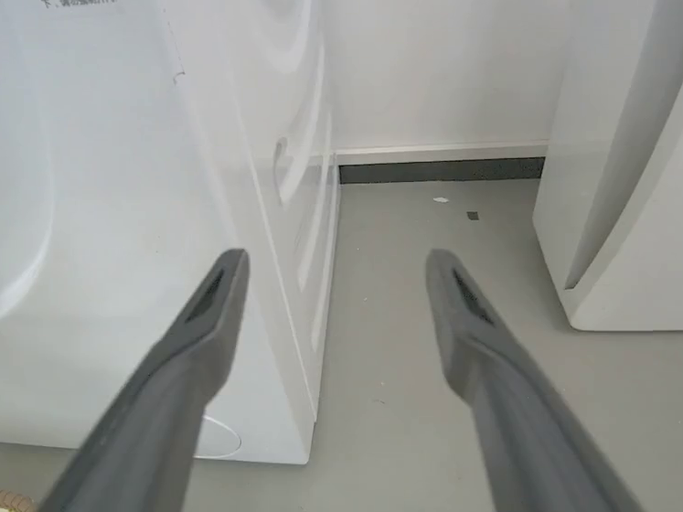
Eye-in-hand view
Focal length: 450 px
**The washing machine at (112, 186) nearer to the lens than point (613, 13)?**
yes

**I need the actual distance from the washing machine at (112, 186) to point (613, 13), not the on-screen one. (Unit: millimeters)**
433 mm

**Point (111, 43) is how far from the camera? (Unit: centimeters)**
16.7 cm

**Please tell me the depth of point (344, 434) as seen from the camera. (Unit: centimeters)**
50.1 cm

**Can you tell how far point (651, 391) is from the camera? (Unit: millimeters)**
505 mm

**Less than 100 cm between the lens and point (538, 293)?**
yes

